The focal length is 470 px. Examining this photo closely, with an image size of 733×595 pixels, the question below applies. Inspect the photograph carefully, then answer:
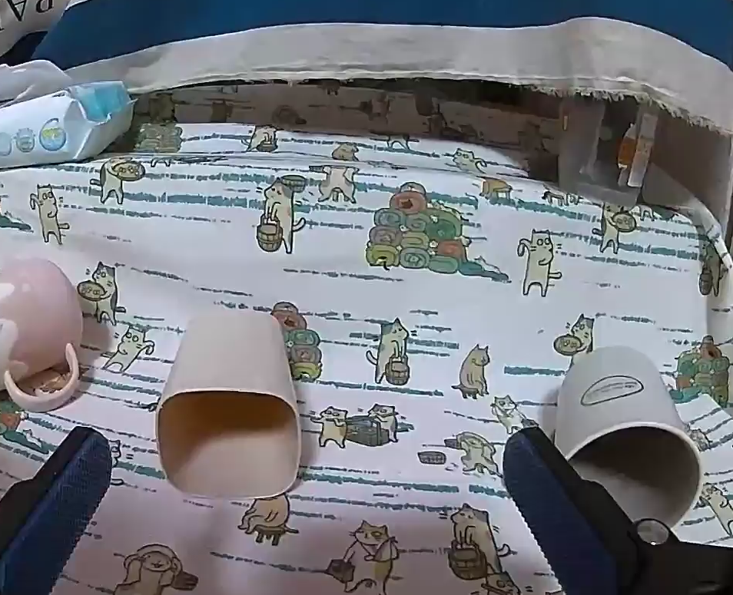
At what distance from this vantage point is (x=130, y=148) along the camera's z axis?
38.4 cm

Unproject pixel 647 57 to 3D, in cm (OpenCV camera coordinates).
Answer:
(18.9, -15.3, 24.0)

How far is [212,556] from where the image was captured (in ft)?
0.597

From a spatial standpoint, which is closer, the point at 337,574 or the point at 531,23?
the point at 337,574

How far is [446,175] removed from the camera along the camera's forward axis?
0.332m

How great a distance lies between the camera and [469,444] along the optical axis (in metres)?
0.286

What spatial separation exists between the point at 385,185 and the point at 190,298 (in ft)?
0.549

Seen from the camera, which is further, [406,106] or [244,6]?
[406,106]

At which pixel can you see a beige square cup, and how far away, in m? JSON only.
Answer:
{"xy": [230, 414], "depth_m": 0.262}

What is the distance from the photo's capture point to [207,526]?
19.8 centimetres

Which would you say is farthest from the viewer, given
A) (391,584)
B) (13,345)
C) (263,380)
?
(13,345)

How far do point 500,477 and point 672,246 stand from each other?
254 mm

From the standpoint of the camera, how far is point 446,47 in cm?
33.3

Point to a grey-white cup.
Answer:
[628, 428]

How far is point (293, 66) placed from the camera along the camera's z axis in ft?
1.104

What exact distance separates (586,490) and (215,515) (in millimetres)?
186

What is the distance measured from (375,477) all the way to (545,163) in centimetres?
33.4

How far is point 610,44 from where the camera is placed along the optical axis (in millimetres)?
244

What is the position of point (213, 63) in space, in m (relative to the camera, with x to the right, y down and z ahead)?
(-0.125, -0.201, 0.352)
